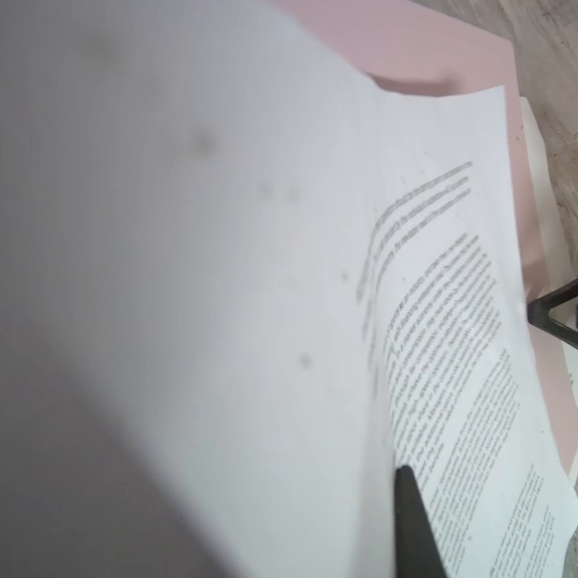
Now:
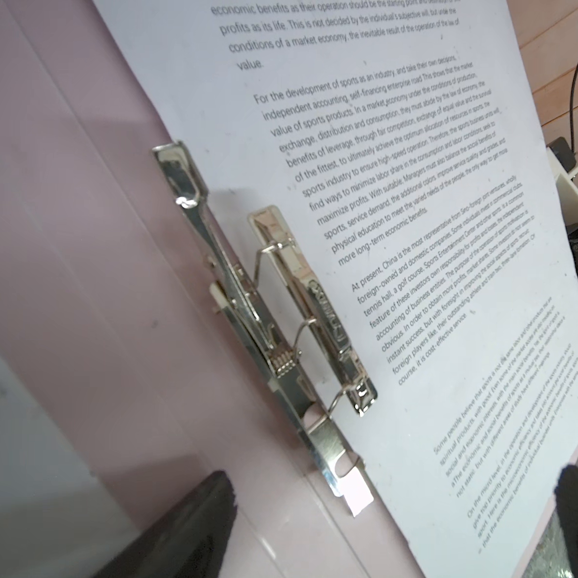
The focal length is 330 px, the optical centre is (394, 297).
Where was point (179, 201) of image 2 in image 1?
moved
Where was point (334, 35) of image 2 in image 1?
moved
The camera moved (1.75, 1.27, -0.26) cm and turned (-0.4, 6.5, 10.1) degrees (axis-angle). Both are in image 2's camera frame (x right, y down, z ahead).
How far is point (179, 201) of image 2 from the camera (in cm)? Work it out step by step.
In image 1: it moved, so can't triangulate
Depth by eye: about 8.7 cm
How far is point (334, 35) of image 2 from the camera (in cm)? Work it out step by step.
In image 1: it moved, so can't triangulate
Depth by eye: about 14.9 cm
